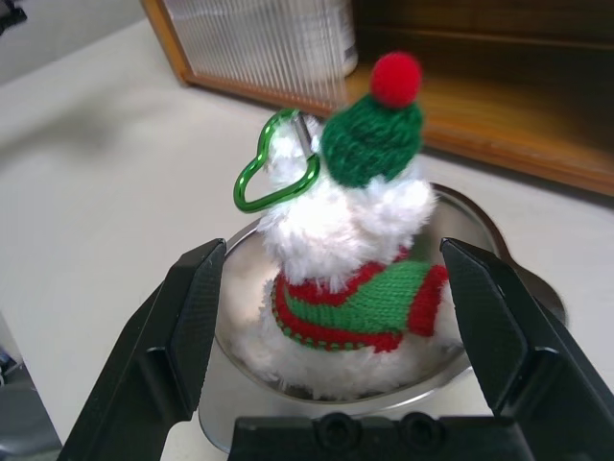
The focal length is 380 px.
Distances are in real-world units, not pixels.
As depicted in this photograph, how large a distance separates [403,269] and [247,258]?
0.288 feet

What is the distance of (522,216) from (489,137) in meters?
0.063

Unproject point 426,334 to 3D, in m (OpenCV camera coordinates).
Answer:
(0.047, 0.039, 0.142)

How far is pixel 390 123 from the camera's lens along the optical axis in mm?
120

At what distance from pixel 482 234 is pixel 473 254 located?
71 mm

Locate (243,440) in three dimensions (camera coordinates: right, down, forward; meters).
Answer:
(-0.009, 0.034, 0.060)

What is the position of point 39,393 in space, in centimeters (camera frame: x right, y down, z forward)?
(-15.5, 9.7, 22.1)

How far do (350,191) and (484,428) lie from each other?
8.7 cm

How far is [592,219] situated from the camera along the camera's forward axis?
0.207 meters

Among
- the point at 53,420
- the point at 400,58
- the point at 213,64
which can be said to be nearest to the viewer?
the point at 400,58

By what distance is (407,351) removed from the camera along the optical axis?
0.480ft

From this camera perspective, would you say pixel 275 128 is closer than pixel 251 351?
Yes

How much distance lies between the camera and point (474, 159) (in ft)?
0.859

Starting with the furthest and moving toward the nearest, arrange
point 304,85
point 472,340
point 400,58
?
point 304,85
point 400,58
point 472,340

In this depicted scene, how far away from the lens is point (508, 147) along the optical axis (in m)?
0.242

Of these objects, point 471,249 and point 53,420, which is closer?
point 471,249

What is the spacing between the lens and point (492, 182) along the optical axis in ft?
0.805

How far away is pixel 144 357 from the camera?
0.218 feet

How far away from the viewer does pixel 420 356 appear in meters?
0.144

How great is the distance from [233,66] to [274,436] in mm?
373

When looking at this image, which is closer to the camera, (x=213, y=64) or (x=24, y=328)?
(x=24, y=328)

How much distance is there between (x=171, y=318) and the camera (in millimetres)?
73

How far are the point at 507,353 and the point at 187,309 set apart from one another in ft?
0.212
